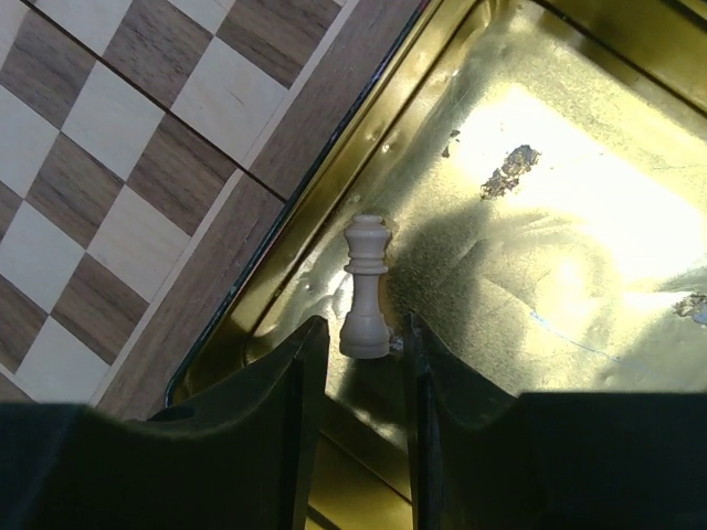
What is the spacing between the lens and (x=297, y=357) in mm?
114

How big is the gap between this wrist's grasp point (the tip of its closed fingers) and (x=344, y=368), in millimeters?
36

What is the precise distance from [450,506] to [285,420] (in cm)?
4.4

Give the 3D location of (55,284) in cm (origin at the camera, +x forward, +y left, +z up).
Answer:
(18.1, 10.8, -0.7)

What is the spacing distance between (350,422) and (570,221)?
0.353ft

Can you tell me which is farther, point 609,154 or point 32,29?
point 32,29

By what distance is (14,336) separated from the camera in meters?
0.19

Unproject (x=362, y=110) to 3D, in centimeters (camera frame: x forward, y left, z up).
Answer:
(12.6, -0.3, 4.0)

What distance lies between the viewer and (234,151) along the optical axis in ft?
0.52

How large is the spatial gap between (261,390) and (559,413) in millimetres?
64

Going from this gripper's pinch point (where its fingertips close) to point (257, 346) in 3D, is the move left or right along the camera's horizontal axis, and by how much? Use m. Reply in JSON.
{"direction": "left", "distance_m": 0.039}

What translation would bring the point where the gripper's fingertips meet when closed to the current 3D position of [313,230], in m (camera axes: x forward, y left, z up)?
(0.021, 0.017, 0.031)

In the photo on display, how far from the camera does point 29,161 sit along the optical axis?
17.8 cm

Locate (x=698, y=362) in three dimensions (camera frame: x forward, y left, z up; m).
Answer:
(0.151, -0.116, -0.033)

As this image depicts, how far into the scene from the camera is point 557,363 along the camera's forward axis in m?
0.16

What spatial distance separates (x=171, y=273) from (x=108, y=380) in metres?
0.05

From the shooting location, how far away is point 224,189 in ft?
0.53

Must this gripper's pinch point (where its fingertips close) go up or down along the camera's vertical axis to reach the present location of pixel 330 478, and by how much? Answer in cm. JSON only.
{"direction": "down", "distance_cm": 5.8}

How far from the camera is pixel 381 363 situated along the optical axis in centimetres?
17.5

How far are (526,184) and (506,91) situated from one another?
32 mm

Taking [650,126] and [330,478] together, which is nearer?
[650,126]

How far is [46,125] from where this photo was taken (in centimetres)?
17.5

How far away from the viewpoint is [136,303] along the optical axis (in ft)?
0.57

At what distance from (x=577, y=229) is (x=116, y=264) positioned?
0.524ft
